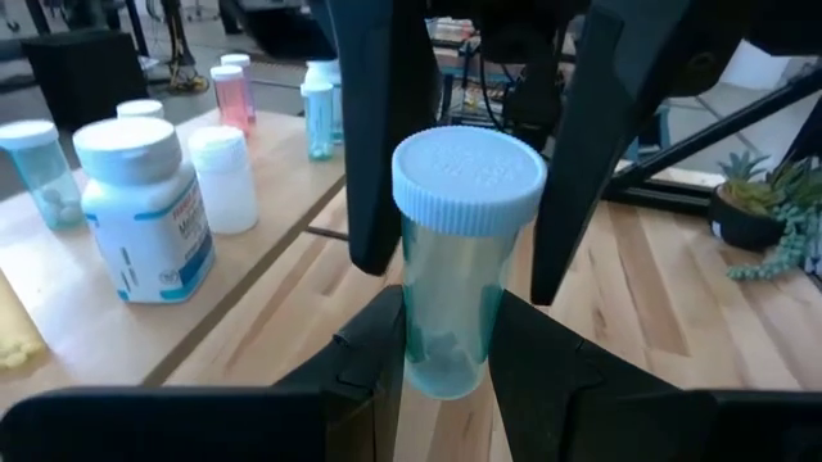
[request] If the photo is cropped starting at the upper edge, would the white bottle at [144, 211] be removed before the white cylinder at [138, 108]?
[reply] no
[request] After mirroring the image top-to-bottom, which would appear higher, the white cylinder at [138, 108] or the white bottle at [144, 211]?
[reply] the white bottle
